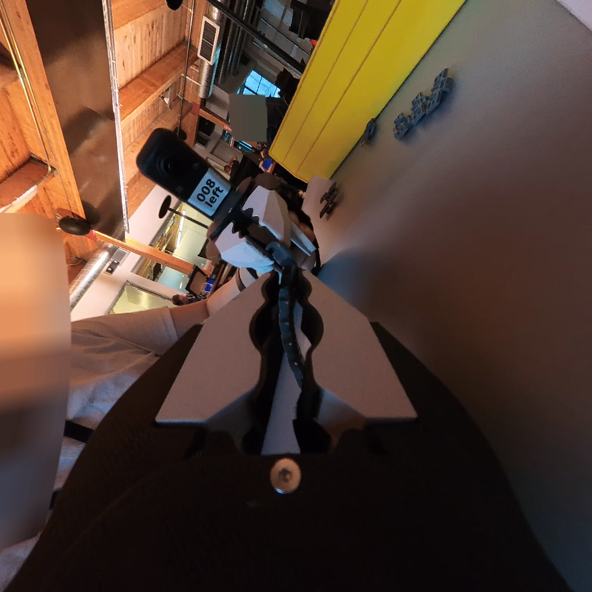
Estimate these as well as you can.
**What distance separates point (222,294) from the camera?
[a] 3.1 feet
[b] 1.4 feet**
[b]

**What distance separates point (106,15) from the camera?
[a] 2.9 feet
[b] 8.0 feet
[c] 4.8 feet**
[b]

**What distance separates point (12,138) from the camera?
[a] 9.6 feet
[b] 13.6 feet**
[a]

**What distance separates point (5,168) from the camera?
[a] 5.5 feet
[b] 9.9 feet
[c] 17.7 feet
[d] 3.1 feet**
[b]

**What distance separates point (61,57) from the camera?
[a] 2.9 feet
[b] 4.1 feet
[c] 5.8 feet
[d] 8.2 feet**
[d]

**What distance separates point (93,284) from the camera?
[a] 27.9 feet
[b] 15.3 feet**
[b]

**Is it more than 0.35 feet from the camera to point (218,532)?
[a] No
[b] Yes**
[a]

**Measure the straight-line distance from point (12,138) to point (218,532).
[a] 15.5 feet
[b] 33.9 feet**
[a]

